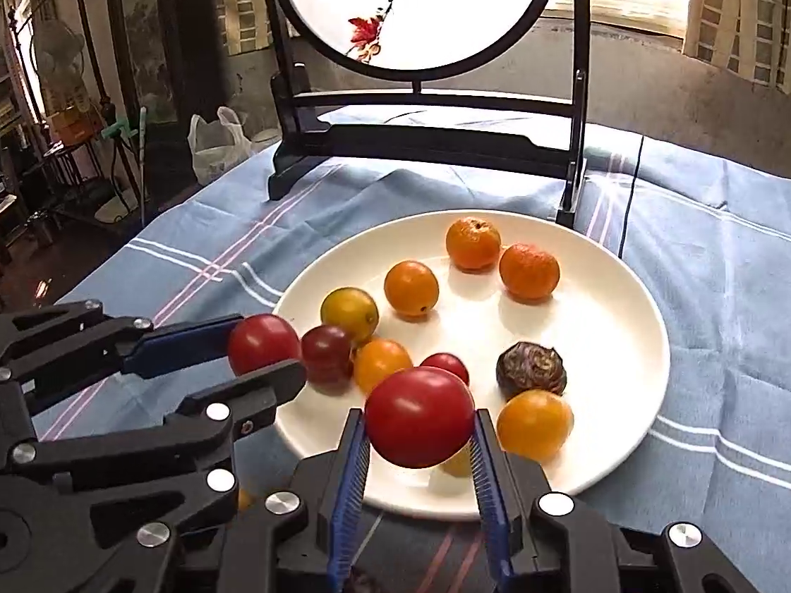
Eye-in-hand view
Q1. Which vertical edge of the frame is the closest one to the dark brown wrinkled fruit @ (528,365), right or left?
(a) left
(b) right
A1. b

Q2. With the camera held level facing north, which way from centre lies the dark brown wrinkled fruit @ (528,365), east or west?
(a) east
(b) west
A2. a

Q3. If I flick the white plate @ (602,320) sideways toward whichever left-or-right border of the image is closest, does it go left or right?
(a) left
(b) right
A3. b

